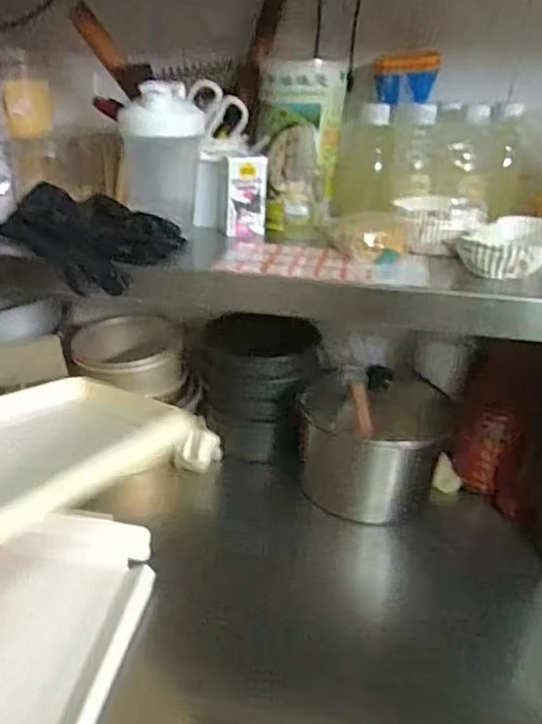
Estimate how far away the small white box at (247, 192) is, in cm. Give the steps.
Endpoints: (246, 155), (244, 240)
True size ~ 10.0 cm
Size in pixels = sqrt((246 - 244)**2 + (240 - 155)**2) = 85 px
Focal length ~ 620 px
Depth = focal length * true size / size in pixels = 620 * 10.0 / 85 = 72.9 cm
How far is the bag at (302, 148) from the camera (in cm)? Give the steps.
Endpoints: (306, 59), (290, 238)
True size ~ 20.9 cm
Size in pixels = sqrt((306 - 290)**2 + (238 - 59)**2) = 180 px
Depth = focal length * true size / size in pixels = 620 * 20.9 / 180 = 72.0 cm
